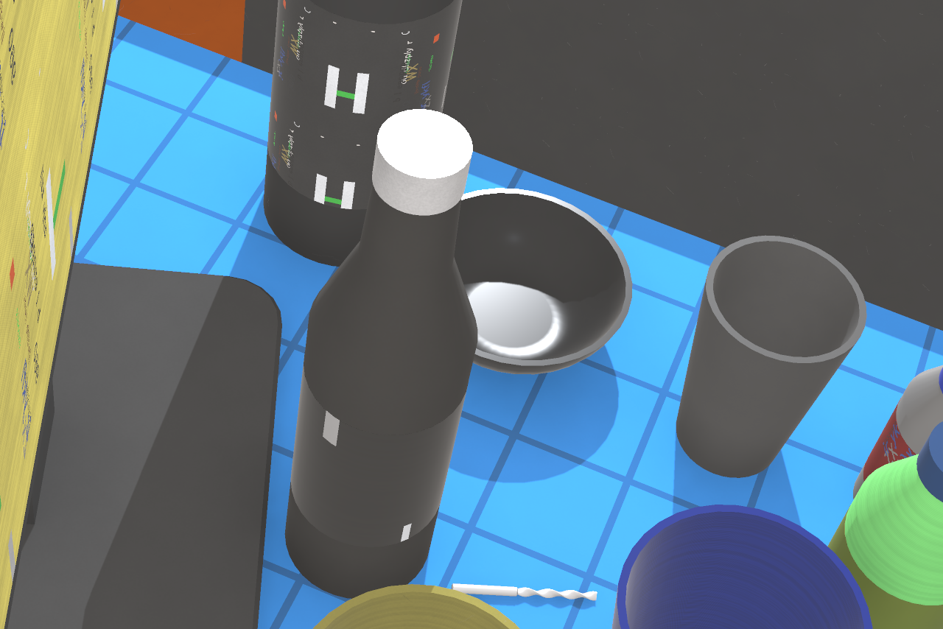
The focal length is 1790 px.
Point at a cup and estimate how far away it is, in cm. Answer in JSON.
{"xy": [751, 381], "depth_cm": 71.9}
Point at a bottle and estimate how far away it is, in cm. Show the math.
Pixel: (385, 371)
Endpoints: (306, 344), (471, 363)
Apparent span = √((471 − 306)² + (363 − 344)²) = 166 px
Actual span ≈ 5.8 cm
Distance = focal length × actual span ÷ apparent span = 1790 × 5.8 ÷ 166 = 62.5 cm
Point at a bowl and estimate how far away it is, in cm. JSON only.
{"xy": [538, 280], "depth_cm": 83.3}
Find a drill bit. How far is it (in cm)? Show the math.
Pixel: (520, 591)
Endpoints: (451, 588), (596, 596)
Apparent span = √((596 − 451)² + (596 − 588)²) = 145 px
Actual span ≈ 6.0 cm
Distance = focal length × actual span ÷ apparent span = 1790 × 6.0 ÷ 145 = 74.1 cm
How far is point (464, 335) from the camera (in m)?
0.618
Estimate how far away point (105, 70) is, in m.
0.737
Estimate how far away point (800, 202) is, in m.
1.266
